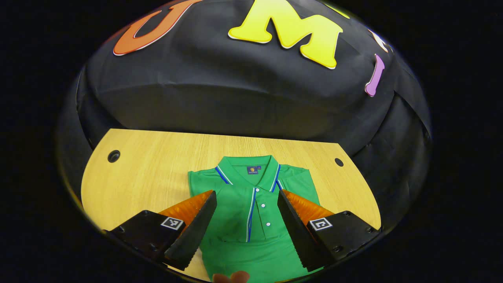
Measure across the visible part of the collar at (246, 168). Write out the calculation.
Physical span ≈ 15.8 cm
Endpoints: (218, 164), (278, 174)
Span in pixels = √((278 - 218)² + (174 - 164)²) = 61 px
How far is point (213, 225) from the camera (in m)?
0.188
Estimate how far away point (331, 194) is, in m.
0.277
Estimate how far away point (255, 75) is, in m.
0.277
